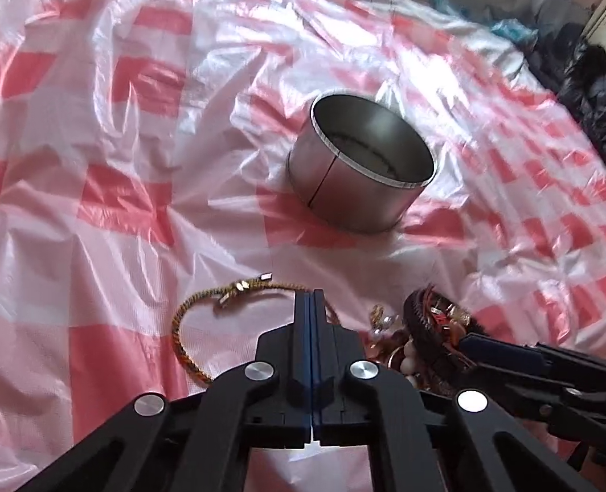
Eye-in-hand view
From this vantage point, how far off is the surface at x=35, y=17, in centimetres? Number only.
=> 19.1
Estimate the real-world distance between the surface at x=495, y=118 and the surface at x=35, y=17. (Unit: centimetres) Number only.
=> 67.5
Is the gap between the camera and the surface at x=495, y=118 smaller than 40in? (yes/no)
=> yes
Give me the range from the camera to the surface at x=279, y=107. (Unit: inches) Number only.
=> 10.7
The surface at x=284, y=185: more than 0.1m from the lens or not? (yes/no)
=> yes
